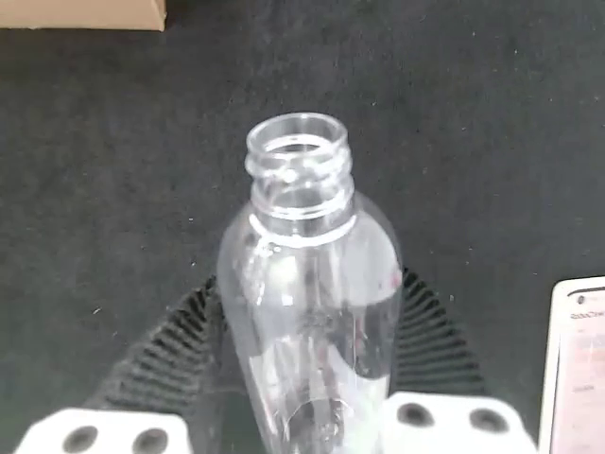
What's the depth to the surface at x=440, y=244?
23.5 cm

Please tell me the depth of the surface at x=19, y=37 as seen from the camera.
18.2 cm

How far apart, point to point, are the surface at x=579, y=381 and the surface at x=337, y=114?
22.6 cm

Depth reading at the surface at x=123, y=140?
19.7 cm

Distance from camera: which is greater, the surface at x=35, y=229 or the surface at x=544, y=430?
the surface at x=544, y=430

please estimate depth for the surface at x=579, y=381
26.8 cm

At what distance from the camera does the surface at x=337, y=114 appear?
21.3 cm

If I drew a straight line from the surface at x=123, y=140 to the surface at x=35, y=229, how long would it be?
5.7 cm

